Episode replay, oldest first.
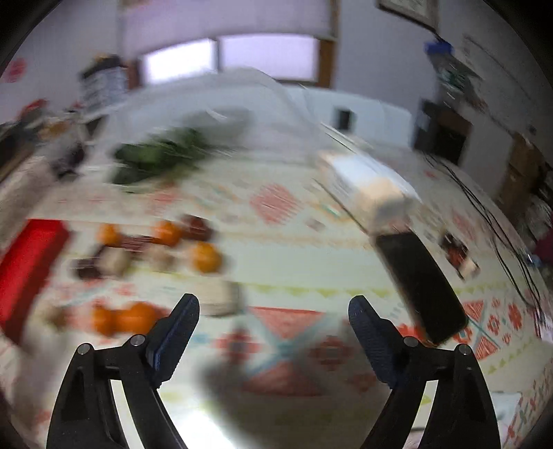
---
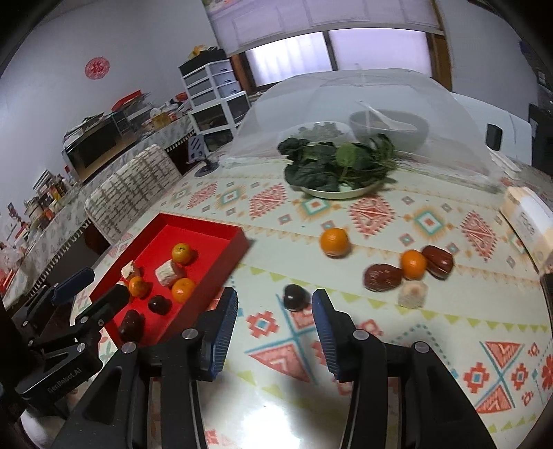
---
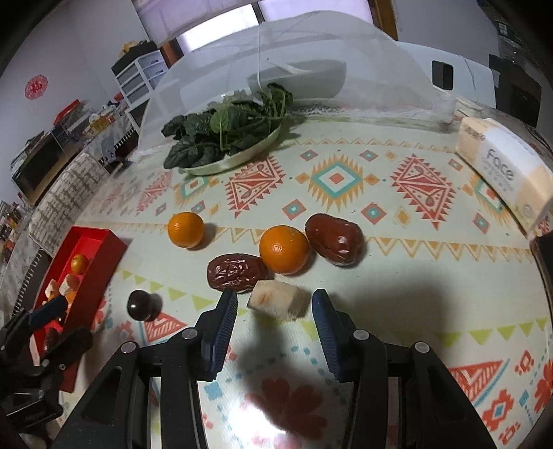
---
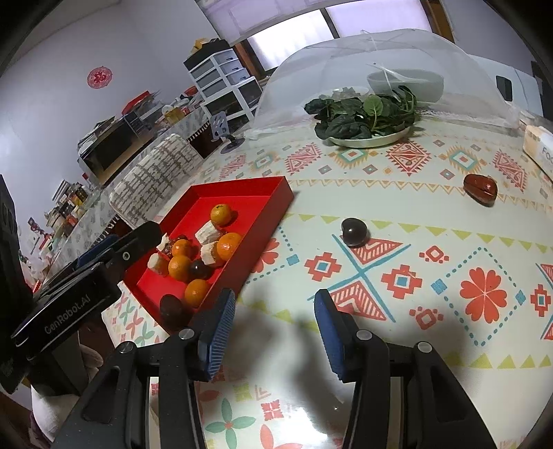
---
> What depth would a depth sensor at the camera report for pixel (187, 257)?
0.266 m
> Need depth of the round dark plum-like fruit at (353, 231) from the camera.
0.189 m
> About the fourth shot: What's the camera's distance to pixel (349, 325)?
0.083 m
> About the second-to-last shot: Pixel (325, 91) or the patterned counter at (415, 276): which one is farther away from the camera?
Pixel (325, 91)
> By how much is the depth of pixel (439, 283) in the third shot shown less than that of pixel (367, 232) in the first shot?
0.151 m
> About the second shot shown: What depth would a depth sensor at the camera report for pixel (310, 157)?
0.355 m
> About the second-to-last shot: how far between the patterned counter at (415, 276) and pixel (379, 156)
0.146 m
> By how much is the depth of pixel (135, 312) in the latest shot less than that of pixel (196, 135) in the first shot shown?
0.076 m
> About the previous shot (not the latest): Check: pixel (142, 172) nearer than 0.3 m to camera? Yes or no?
No
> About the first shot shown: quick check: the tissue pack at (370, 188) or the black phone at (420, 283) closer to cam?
The black phone
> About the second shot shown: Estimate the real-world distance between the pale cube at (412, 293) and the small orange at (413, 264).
0.035 m
